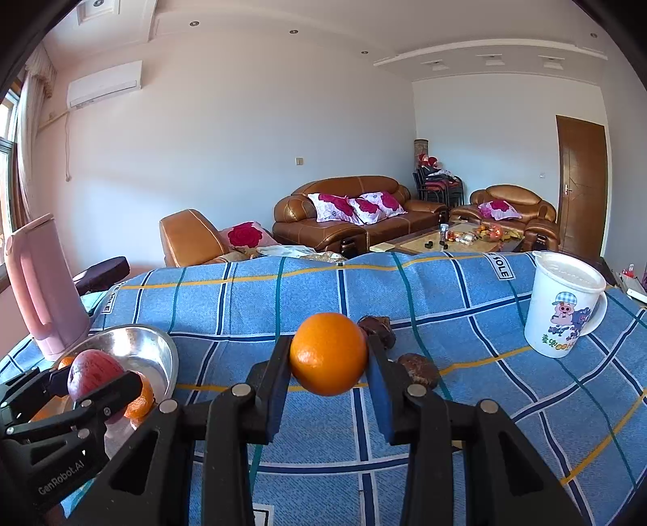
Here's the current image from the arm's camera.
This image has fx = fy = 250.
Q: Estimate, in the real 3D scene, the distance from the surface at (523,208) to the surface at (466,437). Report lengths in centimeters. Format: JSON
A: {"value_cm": 366.6}
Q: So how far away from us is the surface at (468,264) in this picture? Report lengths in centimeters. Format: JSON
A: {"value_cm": 29.5}
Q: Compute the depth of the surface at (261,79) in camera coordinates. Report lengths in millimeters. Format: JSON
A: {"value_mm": 2045}
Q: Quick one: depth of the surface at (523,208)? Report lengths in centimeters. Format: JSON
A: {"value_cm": 245.1}
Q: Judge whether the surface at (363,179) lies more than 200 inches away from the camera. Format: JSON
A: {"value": false}
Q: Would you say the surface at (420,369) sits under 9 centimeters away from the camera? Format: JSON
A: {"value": false}
